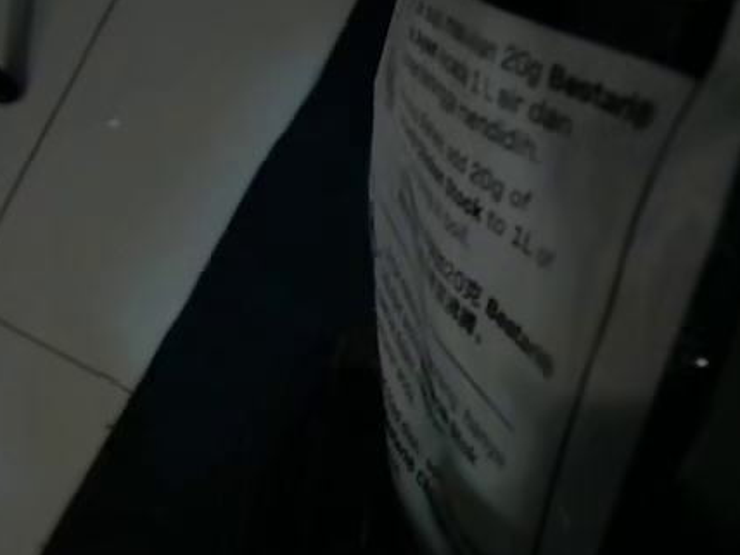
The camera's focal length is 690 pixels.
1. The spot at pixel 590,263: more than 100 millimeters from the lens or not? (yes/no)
No.
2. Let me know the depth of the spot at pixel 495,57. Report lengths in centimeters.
6.1 centimeters.
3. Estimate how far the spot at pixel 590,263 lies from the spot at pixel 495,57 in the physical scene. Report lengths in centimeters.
2.1 centimeters.
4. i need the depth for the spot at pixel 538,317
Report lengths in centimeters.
6.1 centimeters.
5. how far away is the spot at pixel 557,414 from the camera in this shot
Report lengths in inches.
2.4 inches.
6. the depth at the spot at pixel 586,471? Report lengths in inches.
2.4 inches.
